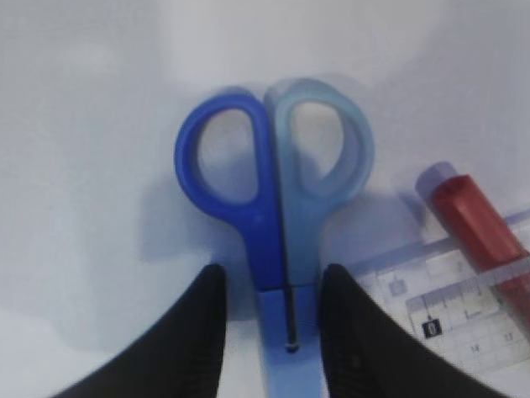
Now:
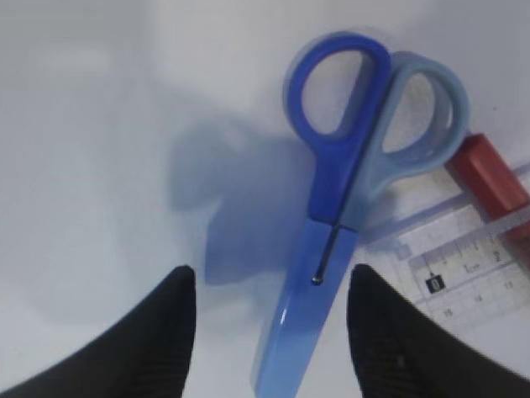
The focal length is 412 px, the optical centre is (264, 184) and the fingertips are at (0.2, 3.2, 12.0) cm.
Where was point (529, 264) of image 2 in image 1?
out of view
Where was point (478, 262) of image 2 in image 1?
[479, 309]
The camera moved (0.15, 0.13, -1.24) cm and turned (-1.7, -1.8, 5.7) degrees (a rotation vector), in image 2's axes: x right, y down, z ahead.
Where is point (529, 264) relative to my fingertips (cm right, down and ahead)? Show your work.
Match in image 1: out of view, so can't triangulate
Depth ≈ 12.6 cm
Right of the camera = (x − centre x) × depth ÷ focal length = (529 − 264) × 12.6 ÷ 412 = 8.1 cm
Down from the camera = (y − centre y) × depth ÷ focal length = (264 − 184) × 12.6 ÷ 412 = 2.4 cm
From the fingertips = (right, down, depth) − fingertips = (8.1, 2.4, 12.6) − (0.2, 3.2, 12.0) = (7.9, -0.8, 0.6) cm
Is that point where the fingertips would close? no
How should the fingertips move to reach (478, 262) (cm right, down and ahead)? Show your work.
Match in image 1: (479, 309)
Lens distortion: small
With the camera's turn undone = (479, 309) rotated by (1.7, 1.8, -5.7) degrees = (505, 275)
Disparity in x = 505 − 478 = 27 px
Pixels from centre = 505 − 264 = 241 px
Depth = (focal length × move right − pixels from centre × move ahead) ÷ disparity = (412 × 0.15 − 241 × (-1.24)) ÷ 27 = (61.8 − (-298.84)) ÷ 27 = 360.64 ÷ 27 = 13.4 cm
Right of the camera = (x − centre x) × depth ÷ focal length = (478 − 264) × 13.4 ÷ 412 = 7.0 cm
Down from the camera = (y − centre y) × depth ÷ focal length = (262 − 184) × 13.4 ÷ 412 = 2.5 cm
From the fingertips = (right, down, depth) − fingertips = (7.0, 2.5, 13.4) − (0.2, 3.2, 12.0) = (6.8, -0.7, 1.4) cm
Is that point where the fingertips would close? no
